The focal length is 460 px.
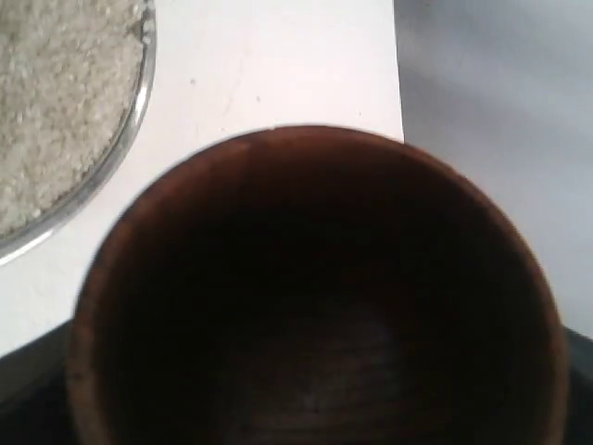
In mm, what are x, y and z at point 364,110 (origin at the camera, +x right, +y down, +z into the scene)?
(65, -89, 433)

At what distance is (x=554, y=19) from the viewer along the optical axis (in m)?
0.547

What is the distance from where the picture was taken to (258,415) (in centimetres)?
11.5

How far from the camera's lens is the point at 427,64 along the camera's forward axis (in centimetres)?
66.6

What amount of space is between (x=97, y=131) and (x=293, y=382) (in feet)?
0.478

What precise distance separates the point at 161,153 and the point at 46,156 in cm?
8.9

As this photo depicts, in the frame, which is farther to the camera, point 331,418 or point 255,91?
point 255,91

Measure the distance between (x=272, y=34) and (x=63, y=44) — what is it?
0.178 metres

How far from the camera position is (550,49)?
56.1 centimetres

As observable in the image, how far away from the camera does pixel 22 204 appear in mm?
184

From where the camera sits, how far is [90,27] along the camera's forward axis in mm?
210

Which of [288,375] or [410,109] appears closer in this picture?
[288,375]

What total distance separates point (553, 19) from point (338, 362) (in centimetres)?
58.1

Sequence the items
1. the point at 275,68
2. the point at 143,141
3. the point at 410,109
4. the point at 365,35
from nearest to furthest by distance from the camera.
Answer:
the point at 143,141 < the point at 275,68 < the point at 365,35 < the point at 410,109

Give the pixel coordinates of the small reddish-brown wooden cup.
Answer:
(315,297)

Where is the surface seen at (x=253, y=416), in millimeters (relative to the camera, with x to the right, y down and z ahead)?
(-11, 53, 115)

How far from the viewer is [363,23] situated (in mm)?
435

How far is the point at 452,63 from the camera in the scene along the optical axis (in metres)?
0.641
